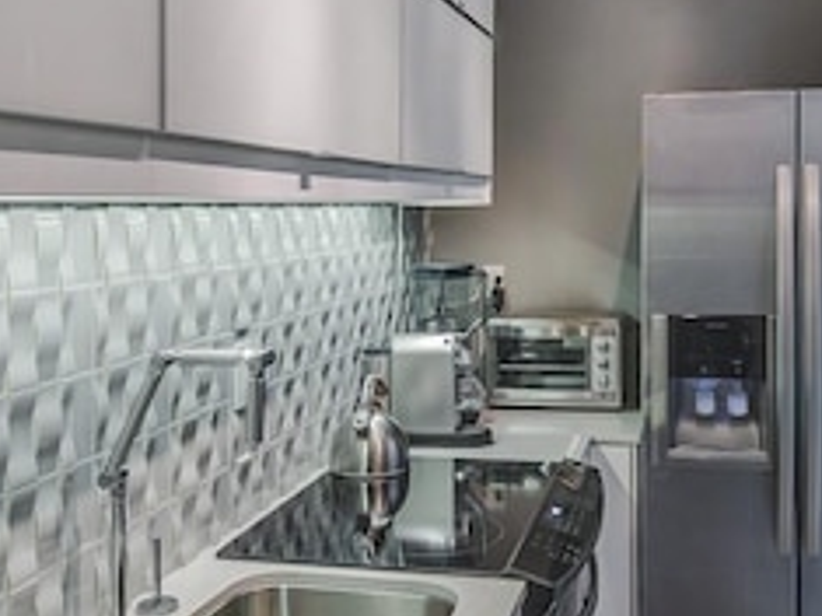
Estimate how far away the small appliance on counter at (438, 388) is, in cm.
287.0
